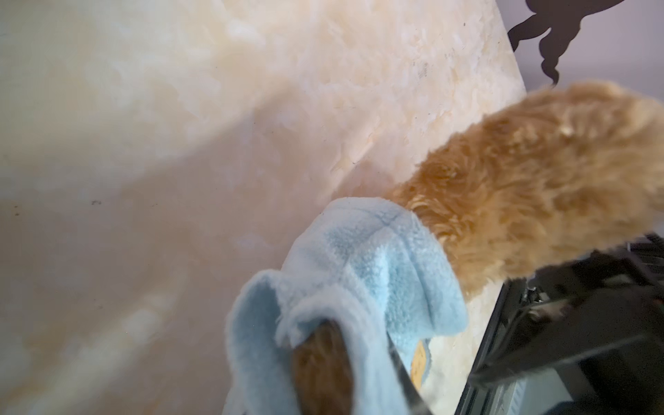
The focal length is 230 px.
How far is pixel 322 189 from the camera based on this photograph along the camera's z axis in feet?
0.605

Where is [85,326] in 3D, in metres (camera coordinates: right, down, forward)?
(-0.119, 0.058, 0.110)

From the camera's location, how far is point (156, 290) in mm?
125

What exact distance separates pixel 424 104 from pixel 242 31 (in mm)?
195

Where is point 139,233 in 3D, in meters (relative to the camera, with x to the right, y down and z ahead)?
(-0.104, 0.018, 0.123)

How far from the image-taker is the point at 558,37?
413 mm

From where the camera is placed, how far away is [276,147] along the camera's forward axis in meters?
0.166

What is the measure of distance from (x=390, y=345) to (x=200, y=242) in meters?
0.119

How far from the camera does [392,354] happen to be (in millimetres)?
70

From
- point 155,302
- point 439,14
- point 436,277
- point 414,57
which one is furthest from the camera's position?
point 439,14

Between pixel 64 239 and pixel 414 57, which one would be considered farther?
pixel 414 57

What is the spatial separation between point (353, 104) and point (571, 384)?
0.237m

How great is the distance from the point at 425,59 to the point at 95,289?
1.095ft

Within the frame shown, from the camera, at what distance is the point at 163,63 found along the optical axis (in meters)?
0.133

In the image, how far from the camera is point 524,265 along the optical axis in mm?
108

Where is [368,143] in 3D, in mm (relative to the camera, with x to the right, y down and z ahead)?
(30, -47, 213)

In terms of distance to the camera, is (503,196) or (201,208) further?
(201,208)

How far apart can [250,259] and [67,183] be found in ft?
0.311

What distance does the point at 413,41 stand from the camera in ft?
0.854

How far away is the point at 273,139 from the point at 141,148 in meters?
0.074

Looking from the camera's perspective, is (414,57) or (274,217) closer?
(274,217)

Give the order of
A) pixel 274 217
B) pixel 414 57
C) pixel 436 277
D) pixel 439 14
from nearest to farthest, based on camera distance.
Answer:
pixel 436 277
pixel 274 217
pixel 414 57
pixel 439 14

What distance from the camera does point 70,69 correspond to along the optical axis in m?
0.113
